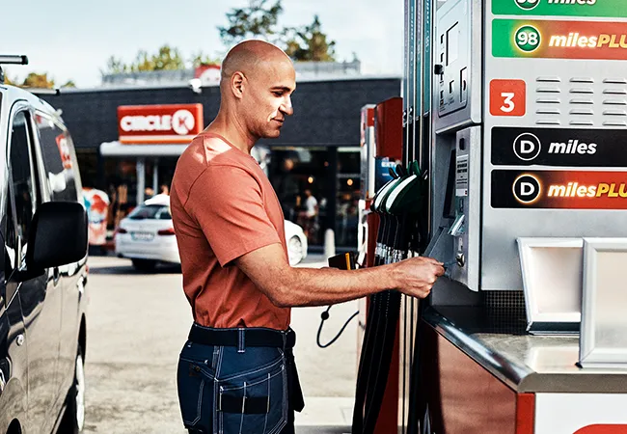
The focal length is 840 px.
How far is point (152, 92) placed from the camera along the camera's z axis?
79.2 ft

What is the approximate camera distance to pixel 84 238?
3855mm

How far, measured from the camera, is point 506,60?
2500 millimetres

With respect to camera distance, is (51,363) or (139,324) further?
(139,324)

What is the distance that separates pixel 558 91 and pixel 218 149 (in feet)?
3.40

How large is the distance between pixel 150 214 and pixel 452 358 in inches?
544

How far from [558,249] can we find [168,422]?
14.2 ft

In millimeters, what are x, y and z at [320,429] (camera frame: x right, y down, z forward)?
(48, 1401, 5547)

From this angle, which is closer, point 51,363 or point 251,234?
point 251,234

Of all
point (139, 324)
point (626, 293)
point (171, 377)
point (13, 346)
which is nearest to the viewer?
point (626, 293)

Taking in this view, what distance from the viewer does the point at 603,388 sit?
6.58ft

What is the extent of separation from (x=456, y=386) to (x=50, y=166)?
9.64ft

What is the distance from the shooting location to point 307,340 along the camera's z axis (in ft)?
30.9

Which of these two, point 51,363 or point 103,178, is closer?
point 51,363

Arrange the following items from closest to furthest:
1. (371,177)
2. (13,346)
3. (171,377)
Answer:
(13,346)
(371,177)
(171,377)

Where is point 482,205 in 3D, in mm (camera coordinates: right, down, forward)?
(502, -33, 2496)

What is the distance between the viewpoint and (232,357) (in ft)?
8.61

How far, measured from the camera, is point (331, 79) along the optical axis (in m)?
22.1

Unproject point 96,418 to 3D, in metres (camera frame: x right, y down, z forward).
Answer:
(-1.59, 1.48, 6.20)

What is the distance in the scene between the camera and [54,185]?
15.4ft

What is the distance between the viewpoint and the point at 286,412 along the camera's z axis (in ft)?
8.96

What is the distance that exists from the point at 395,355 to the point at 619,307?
222 cm

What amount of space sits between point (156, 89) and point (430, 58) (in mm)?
21734
